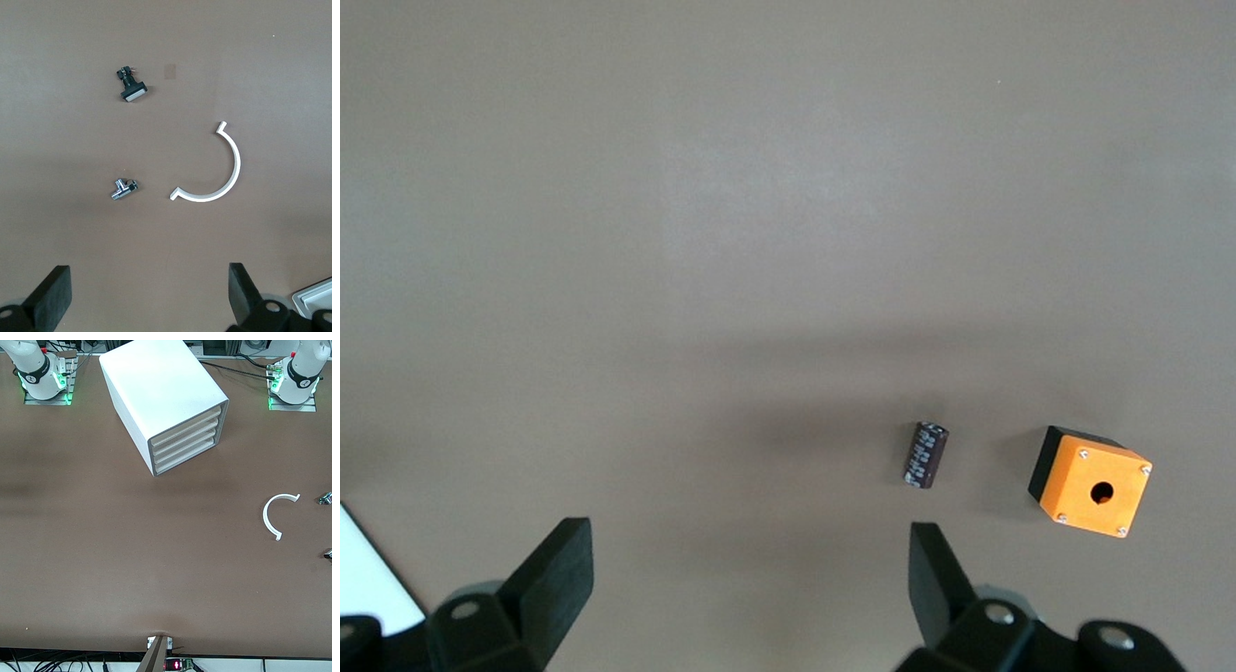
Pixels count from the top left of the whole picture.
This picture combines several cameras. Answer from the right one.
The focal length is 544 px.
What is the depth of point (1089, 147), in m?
0.51
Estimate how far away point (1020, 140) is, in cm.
50.6
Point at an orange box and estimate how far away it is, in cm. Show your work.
Position in the image: (1092, 482)
Edges: (1075, 526), (1101, 439)
Apparent size = sqrt((1101 - 1075)**2 + (526 - 439)**2) = 91 px
Real size ~ 8.5 cm
Depth = focal length * real size / apparent size = 544 * 8.5 / 91 = 50.8 cm
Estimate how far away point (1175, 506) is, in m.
0.56
